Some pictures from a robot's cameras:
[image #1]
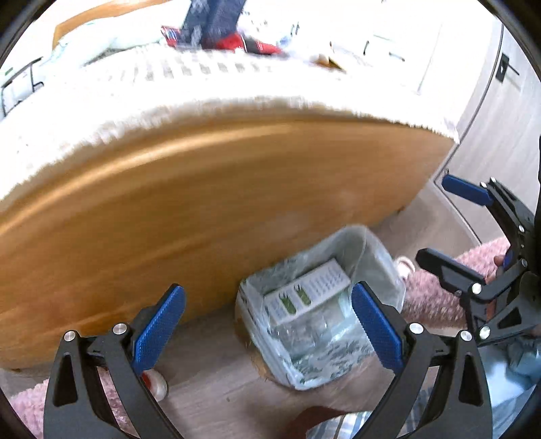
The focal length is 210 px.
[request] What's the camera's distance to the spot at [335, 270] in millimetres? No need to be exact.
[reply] 472mm, roughly.
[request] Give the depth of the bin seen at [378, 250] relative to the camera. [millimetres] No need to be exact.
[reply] About 381mm from the camera.
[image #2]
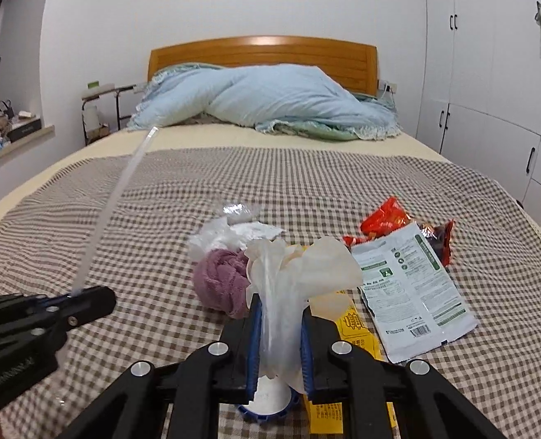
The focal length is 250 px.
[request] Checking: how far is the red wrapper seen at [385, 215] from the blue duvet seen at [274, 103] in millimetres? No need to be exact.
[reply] Close to 799mm.
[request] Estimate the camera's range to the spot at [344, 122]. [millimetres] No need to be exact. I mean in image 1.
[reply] I'd estimate 153mm.
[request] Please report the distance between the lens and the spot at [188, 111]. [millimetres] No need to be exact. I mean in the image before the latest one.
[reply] Its depth is about 102mm.
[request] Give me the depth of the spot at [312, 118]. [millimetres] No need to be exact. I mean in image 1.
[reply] About 138mm from the camera.
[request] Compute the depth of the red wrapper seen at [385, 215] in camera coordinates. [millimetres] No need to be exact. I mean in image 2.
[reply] Around 363mm.
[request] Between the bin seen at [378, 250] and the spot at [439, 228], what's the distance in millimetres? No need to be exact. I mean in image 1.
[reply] roughly 793mm
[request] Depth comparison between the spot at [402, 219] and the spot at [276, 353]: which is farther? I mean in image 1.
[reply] The farther one is the spot at [402, 219].
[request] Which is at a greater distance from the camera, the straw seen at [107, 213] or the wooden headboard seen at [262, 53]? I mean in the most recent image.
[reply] I think the wooden headboard.
